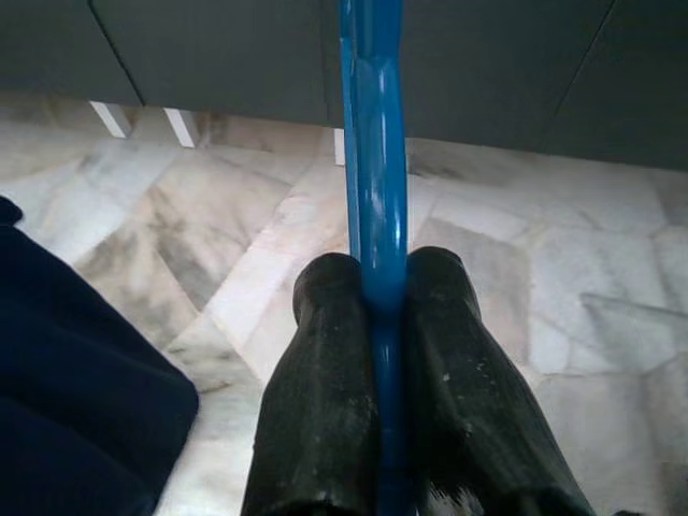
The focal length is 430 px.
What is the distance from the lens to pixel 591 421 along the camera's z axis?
0.71 meters

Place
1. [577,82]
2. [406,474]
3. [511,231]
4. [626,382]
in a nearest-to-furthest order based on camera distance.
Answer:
[406,474] → [577,82] → [626,382] → [511,231]

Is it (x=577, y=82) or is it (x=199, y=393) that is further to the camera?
(x=199, y=393)

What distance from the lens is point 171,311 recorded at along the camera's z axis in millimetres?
835

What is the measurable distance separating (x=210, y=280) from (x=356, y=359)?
2.753 ft

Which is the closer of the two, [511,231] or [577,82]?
[577,82]

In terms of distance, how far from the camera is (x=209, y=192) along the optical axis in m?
0.95

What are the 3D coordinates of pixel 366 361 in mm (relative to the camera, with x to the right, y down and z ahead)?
(3, 15, 65)

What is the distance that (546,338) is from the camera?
783 mm

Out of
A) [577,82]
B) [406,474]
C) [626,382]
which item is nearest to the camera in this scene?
[406,474]

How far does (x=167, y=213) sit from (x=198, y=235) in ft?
0.32

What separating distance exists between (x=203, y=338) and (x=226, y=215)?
0.27 metres

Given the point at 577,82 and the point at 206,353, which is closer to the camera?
the point at 577,82

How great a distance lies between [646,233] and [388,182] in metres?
1.01

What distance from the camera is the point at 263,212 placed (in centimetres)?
92.3

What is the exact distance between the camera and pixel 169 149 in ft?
3.30

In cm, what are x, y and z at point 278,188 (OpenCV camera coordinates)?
(-14.6, -16.3, 94.8)

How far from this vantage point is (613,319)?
79.6cm

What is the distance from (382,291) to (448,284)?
0.01 meters

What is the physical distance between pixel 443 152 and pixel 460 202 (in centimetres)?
14.2

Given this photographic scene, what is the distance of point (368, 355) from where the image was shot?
0.07m

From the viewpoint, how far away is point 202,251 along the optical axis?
88.6cm

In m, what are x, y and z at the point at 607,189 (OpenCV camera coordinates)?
(0.563, -0.159, 0.924)
